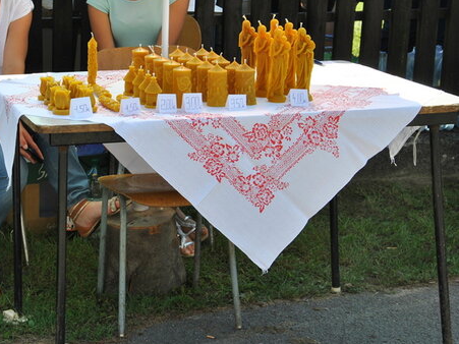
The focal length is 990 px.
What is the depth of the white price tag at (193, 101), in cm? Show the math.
Opposite edges: (181, 103), (203, 103)
True size: about 7.1 cm
Size in the image = 203 - 181 = 22 px
Distance = focal length * true size / size in the image = 990 * 7.1 / 22 = 319.5 cm
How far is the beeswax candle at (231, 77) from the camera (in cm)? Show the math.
Opposite edges: (234, 60), (229, 94)
True size: about 11.7 cm
Size in the image = sqrt((234 - 229)^2 + (94 - 60)^2) = 34 px
Distance = focal length * true size / size in the image = 990 * 11.7 / 34 = 340.7 cm
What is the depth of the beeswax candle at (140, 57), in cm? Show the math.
Opposite edges: (139, 46), (139, 68)
True size: about 7.8 cm
Size in the image = 68 - 46 = 22 px
Distance = focal length * true size / size in the image = 990 * 7.8 / 22 = 351.0 cm
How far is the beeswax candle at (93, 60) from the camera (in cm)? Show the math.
Opposite edges: (92, 35), (92, 86)
True size: about 18.7 cm
Size in the image = 86 - 35 = 51 px
Distance = focal length * true size / size in the image = 990 * 18.7 / 51 = 363.0 cm
